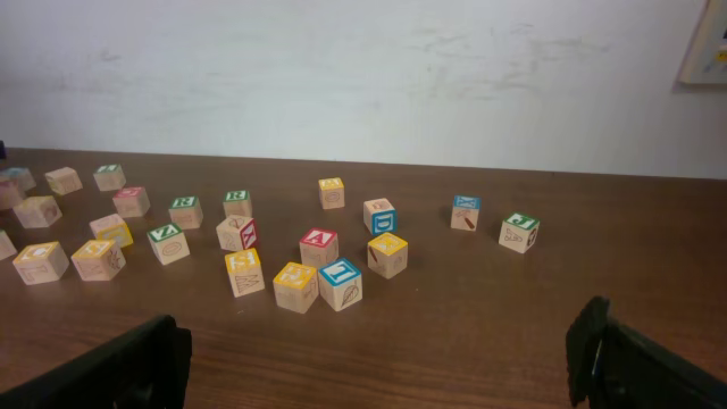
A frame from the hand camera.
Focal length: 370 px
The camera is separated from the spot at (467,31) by 52.6 centimetres.
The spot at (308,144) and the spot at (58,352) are 44.4 centimetres apart.
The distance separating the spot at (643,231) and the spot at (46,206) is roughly 76.2 centimetres.
